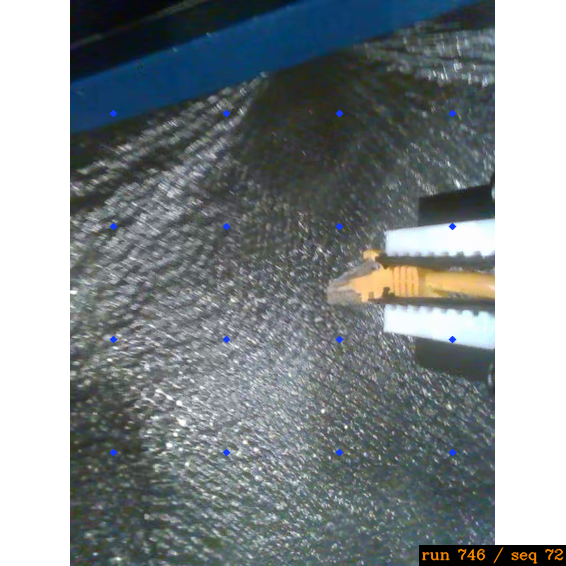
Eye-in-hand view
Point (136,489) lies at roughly 37.2 cm from the camera.
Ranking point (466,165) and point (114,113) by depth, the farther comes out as point (114,113).
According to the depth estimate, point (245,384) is 37.1 cm from the camera.
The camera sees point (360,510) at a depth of 34.1 cm.
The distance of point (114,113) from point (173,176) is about 10.9 cm.
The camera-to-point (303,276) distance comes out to 37.7 cm.
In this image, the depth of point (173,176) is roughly 41.3 cm.
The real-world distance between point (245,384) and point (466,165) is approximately 20.9 cm.
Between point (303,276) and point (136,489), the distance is 18.5 cm.
